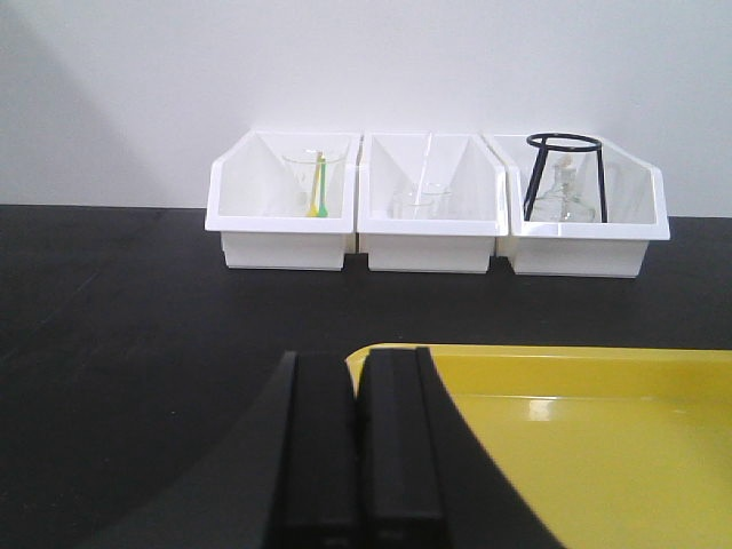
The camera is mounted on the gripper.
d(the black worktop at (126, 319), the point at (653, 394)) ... 43.6 cm
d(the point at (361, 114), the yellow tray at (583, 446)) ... 51.7 cm
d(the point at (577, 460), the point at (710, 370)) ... 13.3 cm
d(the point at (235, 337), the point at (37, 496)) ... 19.0 cm
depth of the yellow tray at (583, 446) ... 36.3 cm
